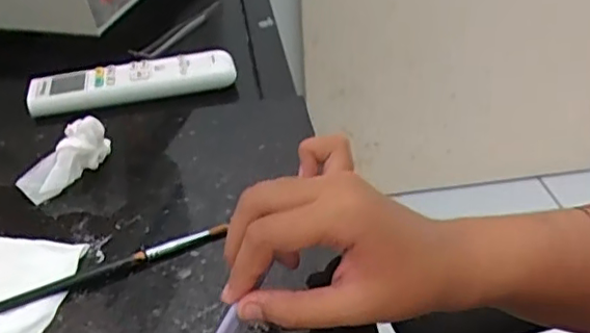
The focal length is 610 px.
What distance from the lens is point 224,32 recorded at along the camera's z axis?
68.2 cm

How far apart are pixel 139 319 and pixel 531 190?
1.533 metres

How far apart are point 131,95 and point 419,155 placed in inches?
45.81

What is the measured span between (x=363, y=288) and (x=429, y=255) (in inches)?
1.48

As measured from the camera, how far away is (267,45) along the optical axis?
0.641 metres

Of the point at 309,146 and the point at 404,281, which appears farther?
the point at 309,146

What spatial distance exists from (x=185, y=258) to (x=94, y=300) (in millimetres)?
55

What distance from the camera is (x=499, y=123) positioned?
5.258ft

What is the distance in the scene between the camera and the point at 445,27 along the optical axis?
43.68 inches

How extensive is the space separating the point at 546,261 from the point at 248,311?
6.13 inches

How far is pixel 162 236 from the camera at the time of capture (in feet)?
1.227

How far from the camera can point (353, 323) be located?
291 millimetres

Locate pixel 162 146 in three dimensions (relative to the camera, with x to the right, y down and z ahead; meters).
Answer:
(-0.097, -0.015, 0.450)

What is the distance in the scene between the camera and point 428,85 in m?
1.337

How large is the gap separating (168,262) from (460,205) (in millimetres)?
1401

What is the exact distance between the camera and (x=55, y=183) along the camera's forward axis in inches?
15.92

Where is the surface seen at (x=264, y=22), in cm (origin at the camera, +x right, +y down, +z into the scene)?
(-3.4, -15.9, 67.6)

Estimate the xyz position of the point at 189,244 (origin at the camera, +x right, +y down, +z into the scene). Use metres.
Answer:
(-0.063, 0.046, 0.364)

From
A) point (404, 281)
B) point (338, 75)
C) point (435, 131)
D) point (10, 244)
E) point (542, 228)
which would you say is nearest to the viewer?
point (404, 281)

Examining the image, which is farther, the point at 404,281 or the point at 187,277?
the point at 187,277

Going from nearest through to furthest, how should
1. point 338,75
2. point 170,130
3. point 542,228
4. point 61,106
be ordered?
point 542,228
point 170,130
point 61,106
point 338,75

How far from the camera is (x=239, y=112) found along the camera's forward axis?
0.499 meters

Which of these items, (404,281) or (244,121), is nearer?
(404,281)
